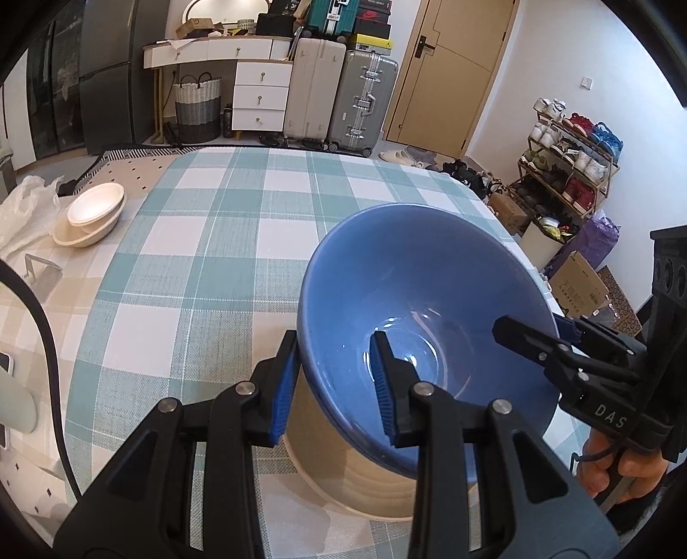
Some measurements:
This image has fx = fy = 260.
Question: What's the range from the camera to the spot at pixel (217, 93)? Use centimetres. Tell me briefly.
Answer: From the viewpoint of this photo, the spot at pixel (217, 93) is 163.3 centimetres away.

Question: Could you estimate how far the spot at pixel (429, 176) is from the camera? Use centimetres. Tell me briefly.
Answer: Along the camera's viewing axis, the spot at pixel (429, 176) is 70.8 centimetres out.

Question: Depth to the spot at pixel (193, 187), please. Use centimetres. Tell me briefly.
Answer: From the viewpoint of this photo, the spot at pixel (193, 187) is 43.7 centimetres away.

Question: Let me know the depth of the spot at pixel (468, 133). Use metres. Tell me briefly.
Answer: The spot at pixel (468, 133) sits 2.652 metres from the camera.

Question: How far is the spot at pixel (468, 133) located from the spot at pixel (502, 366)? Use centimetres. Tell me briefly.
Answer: Straight-line distance, the spot at pixel (468, 133) to the spot at pixel (502, 366): 336.0 centimetres.

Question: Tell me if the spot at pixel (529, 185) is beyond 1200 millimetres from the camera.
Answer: yes

